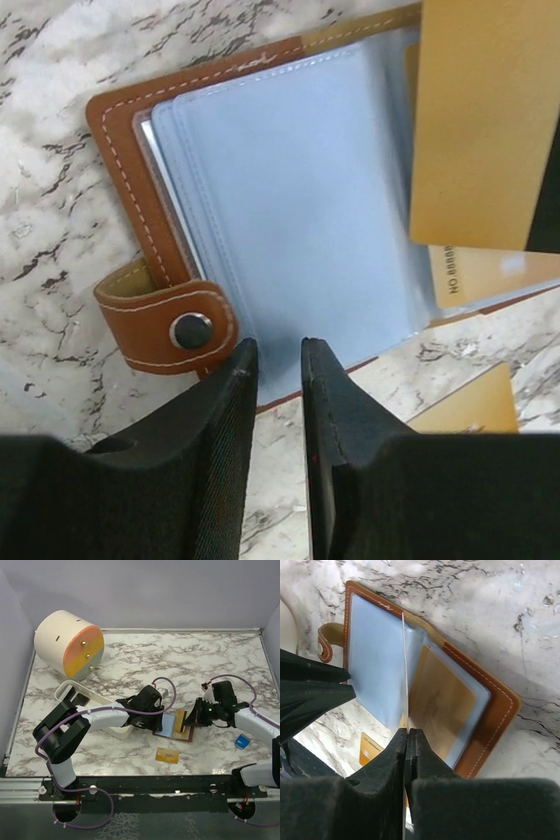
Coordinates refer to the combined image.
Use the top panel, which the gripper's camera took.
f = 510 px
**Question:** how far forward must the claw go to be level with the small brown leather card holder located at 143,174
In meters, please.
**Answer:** about 0.018 meters

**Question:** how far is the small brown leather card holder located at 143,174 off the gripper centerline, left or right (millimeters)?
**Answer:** 31 millimeters left

